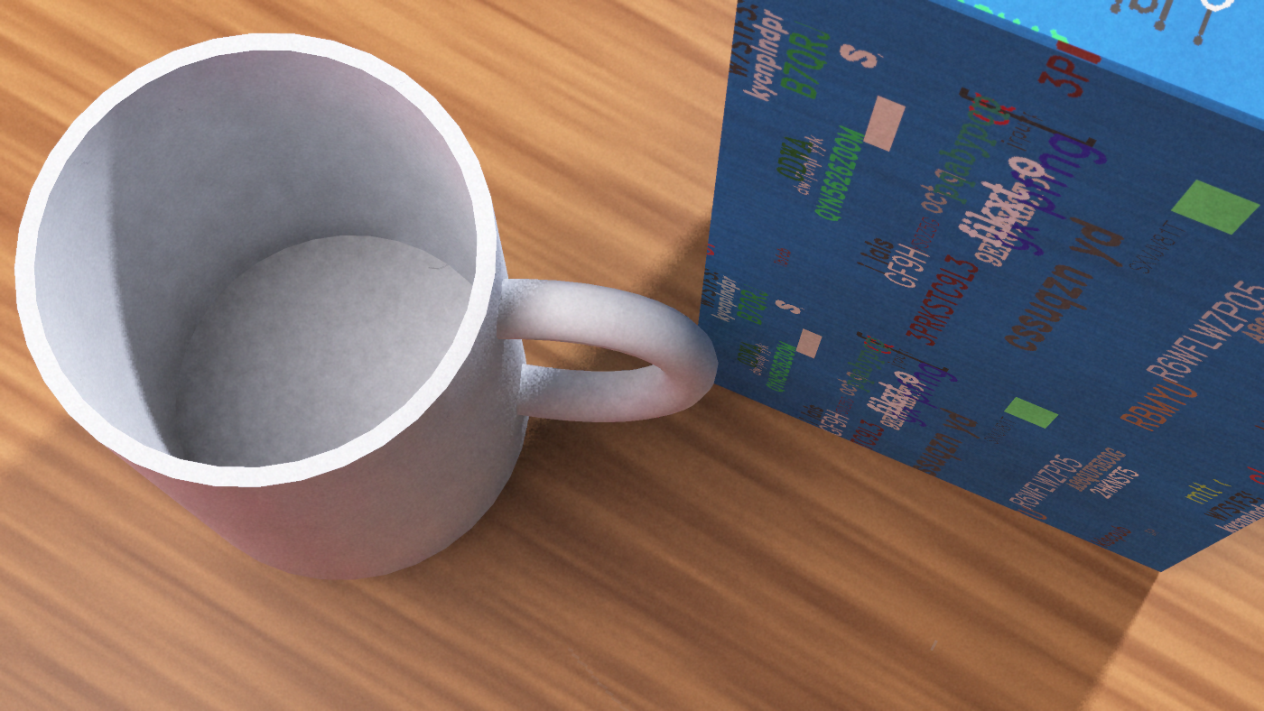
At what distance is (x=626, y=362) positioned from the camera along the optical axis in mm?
362

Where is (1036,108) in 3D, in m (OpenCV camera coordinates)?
(0.046, -0.028, 0.197)

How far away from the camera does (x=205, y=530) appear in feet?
1.155

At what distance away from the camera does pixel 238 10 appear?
15.13 inches

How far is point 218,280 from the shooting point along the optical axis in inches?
14.04

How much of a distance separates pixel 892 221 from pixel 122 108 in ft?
0.414

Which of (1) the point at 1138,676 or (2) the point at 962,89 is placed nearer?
(2) the point at 962,89

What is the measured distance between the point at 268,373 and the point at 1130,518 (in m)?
0.173

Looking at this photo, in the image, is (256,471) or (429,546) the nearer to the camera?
(256,471)

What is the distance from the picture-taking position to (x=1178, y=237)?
0.693 ft

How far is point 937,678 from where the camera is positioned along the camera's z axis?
344mm

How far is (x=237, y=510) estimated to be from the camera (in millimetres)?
281

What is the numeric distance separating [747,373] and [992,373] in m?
0.070

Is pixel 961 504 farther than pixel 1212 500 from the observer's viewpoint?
Yes

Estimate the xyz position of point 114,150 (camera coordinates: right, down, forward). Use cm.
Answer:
(-8.6, -3.4, 28.8)

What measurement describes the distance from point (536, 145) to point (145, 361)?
9.6 cm

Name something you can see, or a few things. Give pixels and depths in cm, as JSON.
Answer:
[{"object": "mug", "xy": [311, 306], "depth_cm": 36.1}]

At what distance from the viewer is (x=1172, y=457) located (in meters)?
0.284
